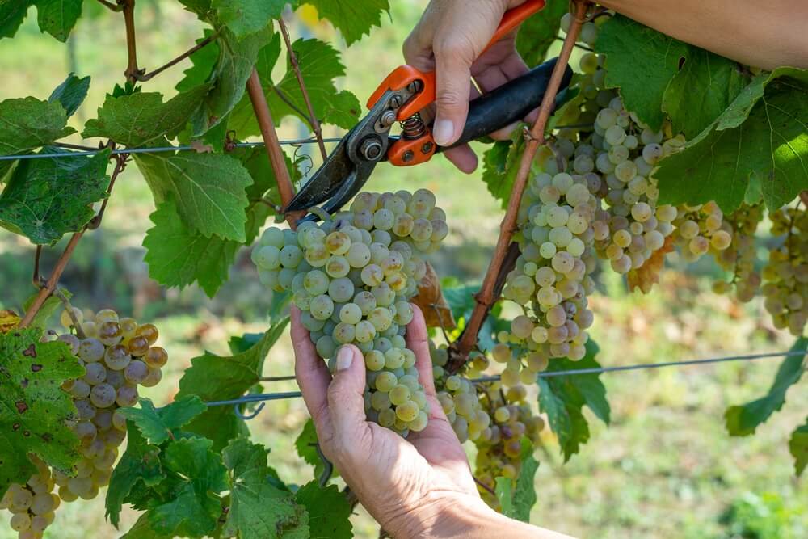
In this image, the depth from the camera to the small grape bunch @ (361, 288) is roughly 80.7 centimeters.
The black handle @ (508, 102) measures 2.5 centimeters across.
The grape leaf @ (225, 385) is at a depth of 93.3 centimeters.
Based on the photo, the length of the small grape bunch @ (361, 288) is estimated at 13.6 centimeters.
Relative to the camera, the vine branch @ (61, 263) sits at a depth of 84.0 centimeters.
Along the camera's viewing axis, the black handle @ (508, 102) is 90.6 centimeters out.
